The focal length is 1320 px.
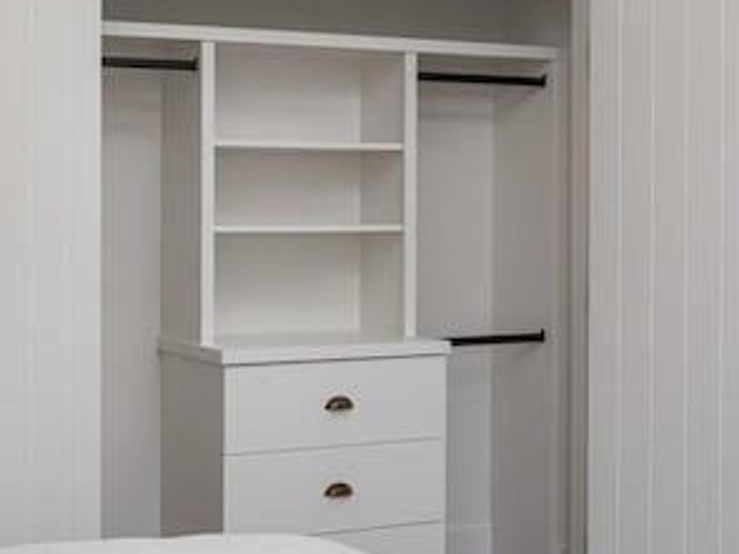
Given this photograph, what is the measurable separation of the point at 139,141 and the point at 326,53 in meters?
0.66

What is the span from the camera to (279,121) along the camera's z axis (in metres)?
4.29

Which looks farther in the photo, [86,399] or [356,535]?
[356,535]

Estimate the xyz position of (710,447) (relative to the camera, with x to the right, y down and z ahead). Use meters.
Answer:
(0.91, 0.46, 3.67)

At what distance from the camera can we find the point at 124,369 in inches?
164

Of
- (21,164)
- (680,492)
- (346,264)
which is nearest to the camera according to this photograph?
(21,164)

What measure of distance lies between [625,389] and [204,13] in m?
1.78

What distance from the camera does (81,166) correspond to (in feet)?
10.3

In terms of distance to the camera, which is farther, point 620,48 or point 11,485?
point 620,48

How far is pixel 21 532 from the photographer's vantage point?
10.1 ft

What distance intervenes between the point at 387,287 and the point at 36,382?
58.1 inches

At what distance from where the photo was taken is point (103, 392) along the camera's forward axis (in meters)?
4.14

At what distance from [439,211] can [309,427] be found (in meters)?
1.18

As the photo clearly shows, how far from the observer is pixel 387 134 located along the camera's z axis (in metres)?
4.23

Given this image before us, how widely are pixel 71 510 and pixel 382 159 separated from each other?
64.6 inches

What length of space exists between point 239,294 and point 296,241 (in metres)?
0.26

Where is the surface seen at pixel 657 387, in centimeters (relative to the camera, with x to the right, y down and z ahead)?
(80, 31, 380)

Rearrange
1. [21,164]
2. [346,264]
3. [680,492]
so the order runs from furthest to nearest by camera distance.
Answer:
[346,264] → [680,492] → [21,164]

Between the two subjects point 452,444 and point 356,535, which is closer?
point 356,535

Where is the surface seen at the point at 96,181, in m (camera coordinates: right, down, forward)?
(-0.66, -0.23, 3.18)

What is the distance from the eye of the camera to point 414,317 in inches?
163

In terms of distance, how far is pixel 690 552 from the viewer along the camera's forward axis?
12.3ft

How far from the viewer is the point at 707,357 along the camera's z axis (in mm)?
3666
